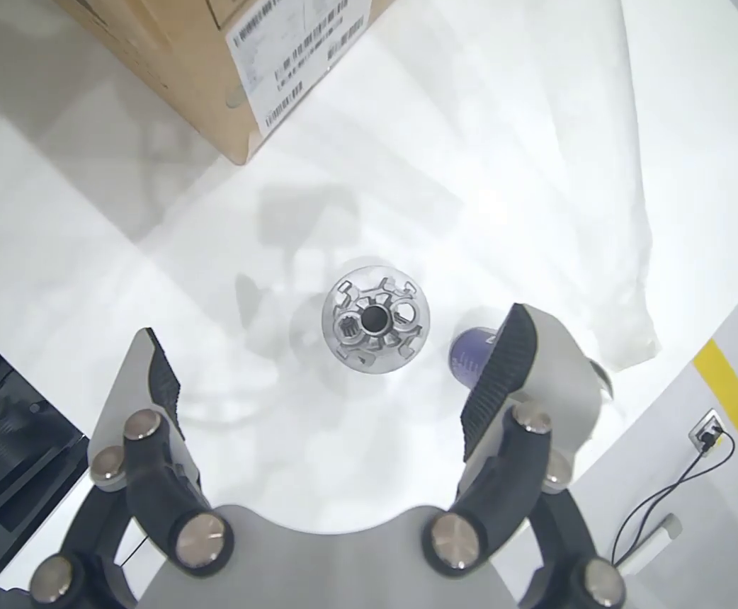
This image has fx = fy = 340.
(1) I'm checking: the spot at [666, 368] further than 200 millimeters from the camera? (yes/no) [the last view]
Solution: Yes.
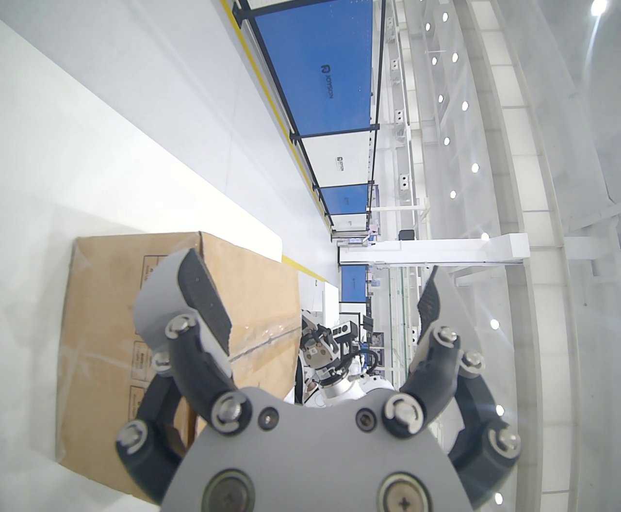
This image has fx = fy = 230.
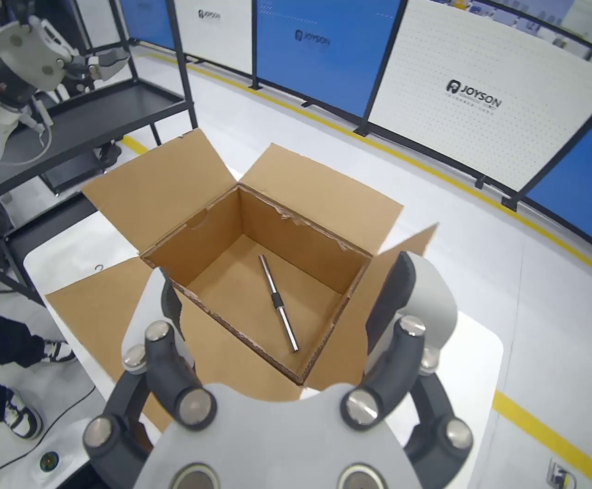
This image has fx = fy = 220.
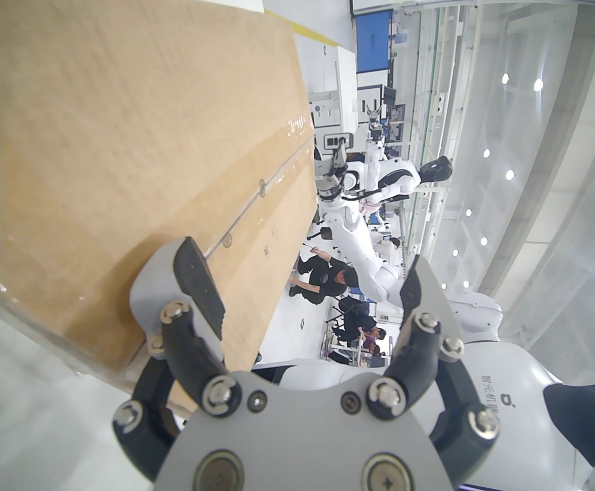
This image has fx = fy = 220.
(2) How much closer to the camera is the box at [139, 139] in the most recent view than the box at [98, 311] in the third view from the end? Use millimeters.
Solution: 126 millimeters.
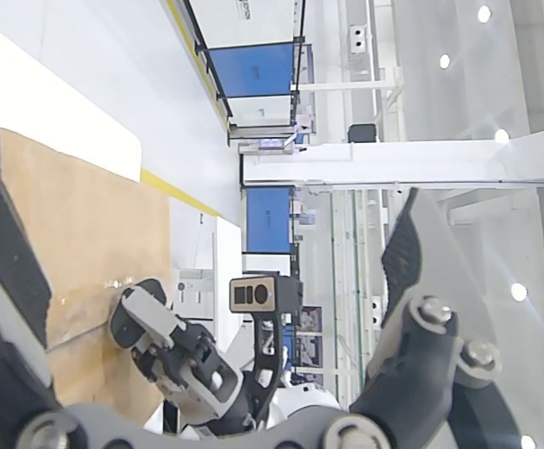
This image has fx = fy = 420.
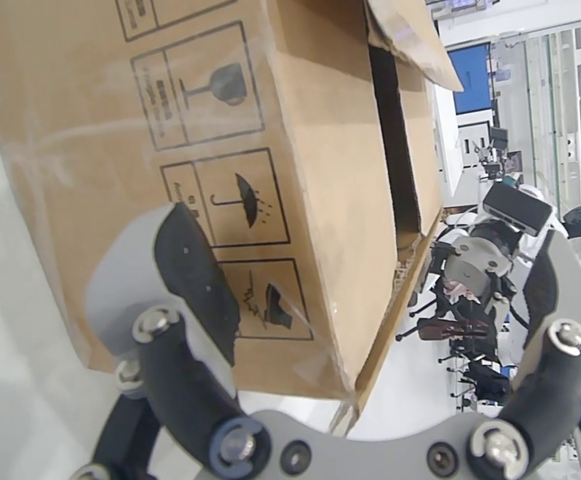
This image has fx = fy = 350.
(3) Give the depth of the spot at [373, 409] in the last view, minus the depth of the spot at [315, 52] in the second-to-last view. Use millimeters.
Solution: -3730 millimeters.
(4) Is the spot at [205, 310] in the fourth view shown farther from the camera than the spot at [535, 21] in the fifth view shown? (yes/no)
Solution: No.
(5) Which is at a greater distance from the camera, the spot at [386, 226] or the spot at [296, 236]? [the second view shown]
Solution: The spot at [386, 226].
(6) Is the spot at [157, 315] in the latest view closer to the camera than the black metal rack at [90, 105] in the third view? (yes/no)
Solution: Yes.
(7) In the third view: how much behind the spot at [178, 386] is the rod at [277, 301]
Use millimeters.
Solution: Approximately 382 millimeters.
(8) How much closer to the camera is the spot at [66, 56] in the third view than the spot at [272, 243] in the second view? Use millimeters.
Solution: 571 millimeters.
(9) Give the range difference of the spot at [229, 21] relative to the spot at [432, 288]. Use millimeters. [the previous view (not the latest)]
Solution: Approximately 3352 millimeters.
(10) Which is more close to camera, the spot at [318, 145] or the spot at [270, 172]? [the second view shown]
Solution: The spot at [270, 172].
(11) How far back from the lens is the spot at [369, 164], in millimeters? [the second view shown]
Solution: Approximately 3442 millimeters.
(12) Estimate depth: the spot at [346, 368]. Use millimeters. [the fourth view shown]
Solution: Approximately 606 millimeters.
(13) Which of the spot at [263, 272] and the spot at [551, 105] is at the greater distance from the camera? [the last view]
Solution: The spot at [551, 105].
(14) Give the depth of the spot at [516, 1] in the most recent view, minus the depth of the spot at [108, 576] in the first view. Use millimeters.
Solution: 4167 millimeters.
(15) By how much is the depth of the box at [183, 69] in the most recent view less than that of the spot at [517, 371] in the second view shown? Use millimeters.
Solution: 4189 millimeters.
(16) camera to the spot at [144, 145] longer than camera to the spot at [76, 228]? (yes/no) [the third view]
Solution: Yes.
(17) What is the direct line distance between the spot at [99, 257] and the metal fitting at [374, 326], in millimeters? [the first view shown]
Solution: Approximately 196 millimeters.
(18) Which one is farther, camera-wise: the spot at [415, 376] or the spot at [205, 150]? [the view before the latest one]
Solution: The spot at [205, 150].
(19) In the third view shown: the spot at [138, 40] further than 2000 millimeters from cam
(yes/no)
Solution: Yes.
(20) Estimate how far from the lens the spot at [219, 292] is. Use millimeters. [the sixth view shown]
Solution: Approximately 116 millimeters.
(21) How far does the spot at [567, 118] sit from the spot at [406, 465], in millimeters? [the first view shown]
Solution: Approximately 280 millimeters.
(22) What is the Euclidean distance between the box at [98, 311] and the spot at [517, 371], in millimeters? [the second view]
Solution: Approximately 6231 millimeters.
